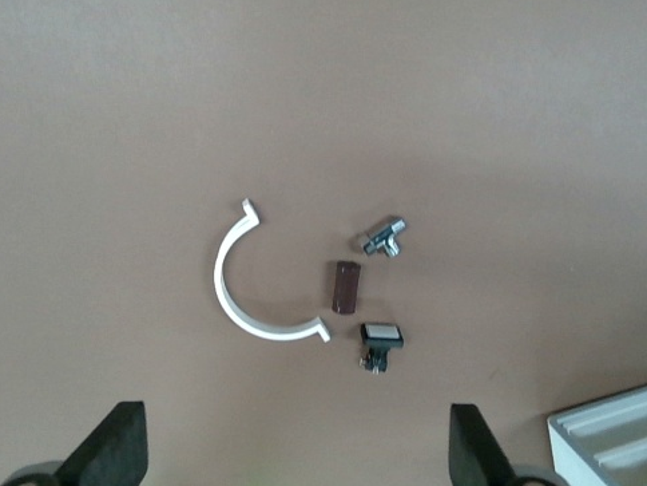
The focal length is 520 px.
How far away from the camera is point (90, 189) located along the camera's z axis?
0.59 meters

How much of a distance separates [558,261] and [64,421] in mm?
669

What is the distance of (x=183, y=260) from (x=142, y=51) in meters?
0.24

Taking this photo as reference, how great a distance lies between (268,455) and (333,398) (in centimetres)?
12.2

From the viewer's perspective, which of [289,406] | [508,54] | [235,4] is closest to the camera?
[235,4]

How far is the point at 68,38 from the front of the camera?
540mm

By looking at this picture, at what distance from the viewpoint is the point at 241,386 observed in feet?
2.21

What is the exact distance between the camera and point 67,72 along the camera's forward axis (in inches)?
21.62

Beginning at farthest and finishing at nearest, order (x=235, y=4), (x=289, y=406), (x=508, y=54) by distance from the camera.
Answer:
(x=289, y=406) > (x=508, y=54) > (x=235, y=4)

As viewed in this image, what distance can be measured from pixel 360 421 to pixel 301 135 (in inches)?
15.39

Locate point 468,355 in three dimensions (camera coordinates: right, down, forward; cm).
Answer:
(19.6, 15.2, 69.8)

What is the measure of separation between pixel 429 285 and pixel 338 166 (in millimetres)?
194

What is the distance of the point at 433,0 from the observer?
567 millimetres

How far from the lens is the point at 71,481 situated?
0.377ft

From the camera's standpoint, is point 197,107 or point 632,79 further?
point 632,79

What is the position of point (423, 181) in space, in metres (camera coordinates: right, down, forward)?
(0.120, -0.074, 0.624)

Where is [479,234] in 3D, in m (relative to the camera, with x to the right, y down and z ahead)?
(0.197, -0.010, 0.651)

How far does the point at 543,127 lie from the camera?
621mm

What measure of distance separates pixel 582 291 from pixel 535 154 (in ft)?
0.67

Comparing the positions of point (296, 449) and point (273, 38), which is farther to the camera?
point (296, 449)

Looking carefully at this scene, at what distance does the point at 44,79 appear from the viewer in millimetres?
549

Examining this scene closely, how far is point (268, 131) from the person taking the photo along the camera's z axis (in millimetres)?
589

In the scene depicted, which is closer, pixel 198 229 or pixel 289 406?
pixel 198 229
